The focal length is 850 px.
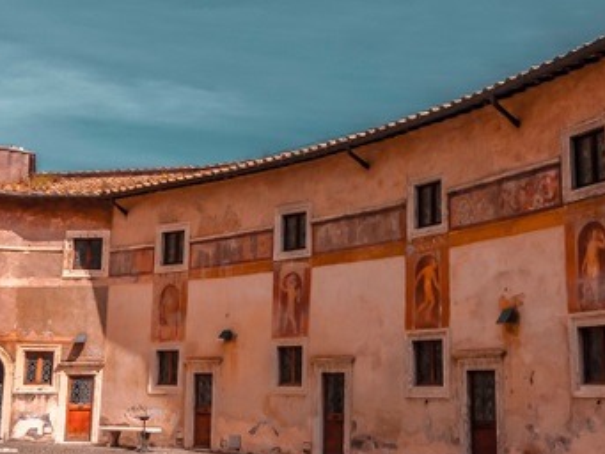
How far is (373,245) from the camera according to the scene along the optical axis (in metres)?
19.3

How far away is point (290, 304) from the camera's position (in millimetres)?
21116

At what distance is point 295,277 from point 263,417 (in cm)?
362

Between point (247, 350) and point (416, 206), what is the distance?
21.2 feet

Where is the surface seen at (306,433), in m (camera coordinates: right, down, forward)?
(0.16, 4.95, 20.20)

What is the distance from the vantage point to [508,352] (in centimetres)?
1556

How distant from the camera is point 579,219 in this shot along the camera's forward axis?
14.2 meters

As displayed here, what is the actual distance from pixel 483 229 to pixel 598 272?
314 cm

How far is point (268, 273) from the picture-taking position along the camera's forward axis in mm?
21898

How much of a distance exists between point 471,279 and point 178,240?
10.5 m

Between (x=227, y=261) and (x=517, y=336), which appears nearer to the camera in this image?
(x=517, y=336)

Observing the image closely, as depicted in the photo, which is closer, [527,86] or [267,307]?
[527,86]

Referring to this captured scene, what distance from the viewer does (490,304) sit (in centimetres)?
1605

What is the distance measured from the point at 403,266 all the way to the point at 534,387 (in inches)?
178

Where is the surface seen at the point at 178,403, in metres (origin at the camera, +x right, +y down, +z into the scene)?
(-3.31, 4.87, 23.62)

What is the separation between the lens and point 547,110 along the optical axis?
15.3 m

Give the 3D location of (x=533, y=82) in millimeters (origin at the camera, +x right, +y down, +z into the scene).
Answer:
(4246, -2626, 15151)

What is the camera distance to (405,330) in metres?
18.1

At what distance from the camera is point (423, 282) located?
701 inches

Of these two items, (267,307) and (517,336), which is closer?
(517,336)

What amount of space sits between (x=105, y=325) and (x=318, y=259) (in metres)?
8.20
